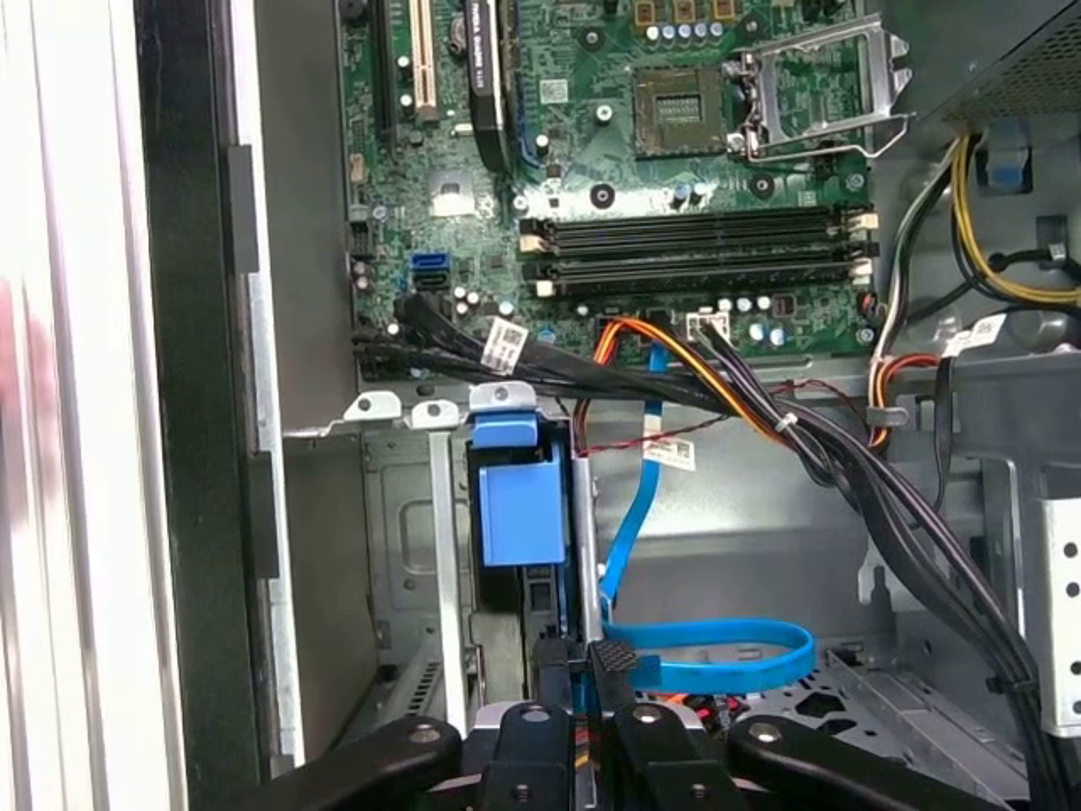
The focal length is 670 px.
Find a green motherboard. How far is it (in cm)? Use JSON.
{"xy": [592, 212], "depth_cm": 31.6}
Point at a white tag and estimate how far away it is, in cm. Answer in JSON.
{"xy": [504, 345], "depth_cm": 24.6}
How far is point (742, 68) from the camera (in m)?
0.311
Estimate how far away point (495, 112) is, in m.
0.249
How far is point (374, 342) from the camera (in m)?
0.283
